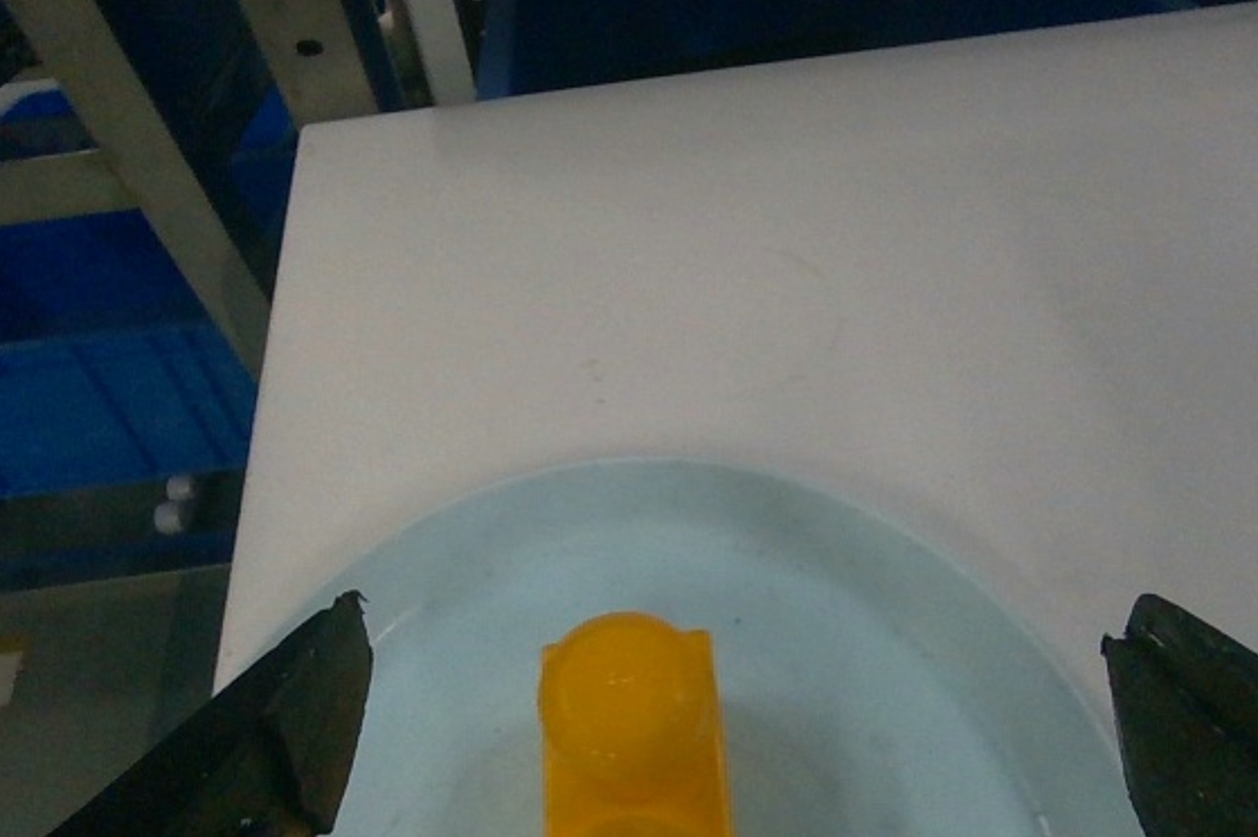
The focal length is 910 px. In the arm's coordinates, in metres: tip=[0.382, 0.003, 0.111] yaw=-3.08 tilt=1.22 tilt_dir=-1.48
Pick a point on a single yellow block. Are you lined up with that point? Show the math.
Single yellow block: at (633, 790)
Where the gripper would land if lowered vertically: (741, 798)
Offset right in the image: about -0.016 m
Offset up in the image: about -0.001 m
Image right, in the arm's axes = (cos(yaw), sin(yaw)) = (cos(-3.08), sin(-3.08)) = (-0.998, -0.062)
Image up, in the arm's axes = (-sin(yaw), cos(yaw)) = (0.062, -0.998)
Move = offset right * image right + offset up * image up = -0.016 * (-0.998, -0.062) + (-0.001) * (0.062, -0.998) = (0.016, 0.002) m
Goal = tip + move = (0.382, 0.003) + (0.016, 0.002) = (0.398, 0.005) m
Distance to move = sqrt(0.016^2 + 0.002^2) = 0.016 m
Lined up (within 0.02 m)? 0.016 < 0.02, so yes
